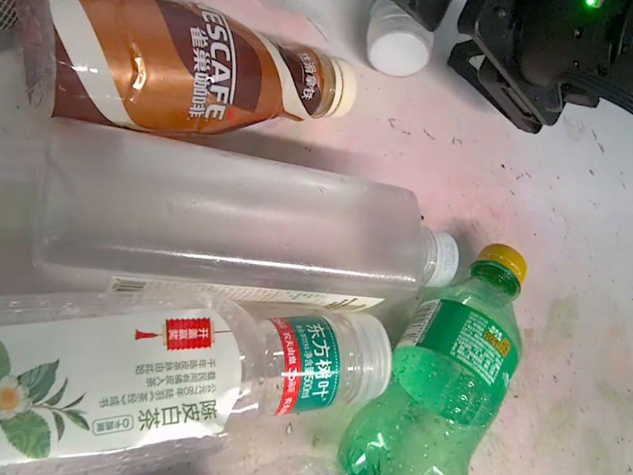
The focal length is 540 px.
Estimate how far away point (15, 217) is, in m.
0.238
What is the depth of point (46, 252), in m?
0.195
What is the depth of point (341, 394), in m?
0.248
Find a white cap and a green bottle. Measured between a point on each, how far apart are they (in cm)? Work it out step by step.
White cap: pixel (398, 40), depth ~ 34.2 cm
Green bottle: pixel (408, 441), depth ~ 24.8 cm
Gap across the image ~ 20.7 cm
Depth gap = 34.2 - 24.8 = 9.4 cm
Straight-line distance = sqrt(gap across the image**2 + depth gap**2) = sqrt(20.7**2 + 9.4**2) = 22.7 cm
